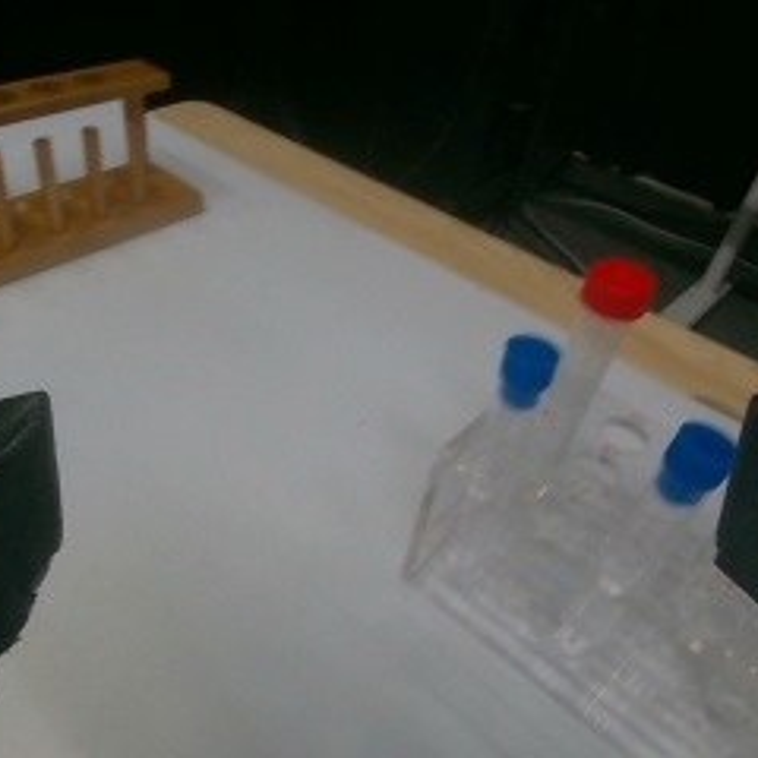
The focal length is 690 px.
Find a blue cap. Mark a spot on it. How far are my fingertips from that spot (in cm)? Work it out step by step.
Where the fingertips would meet: pixel (372, 417), depth ≈ 11.2 cm
Blue cap: pixel (696, 456), depth ≈ 17.7 cm
Ahead = object depth − fingertip depth = 17.7 − 11.2 = 6.5 cm
Right of the fingertips ≈ 8.9 cm
Down from the fingertips ≈ 1.4 cm
Straight-line distance = √(ahead² + right² + down²) = √(6.5² + 8.9² + 1.4²) = 11.1 cm
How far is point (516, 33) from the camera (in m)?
1.390
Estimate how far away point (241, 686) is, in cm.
23.6
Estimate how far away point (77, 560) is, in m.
0.268
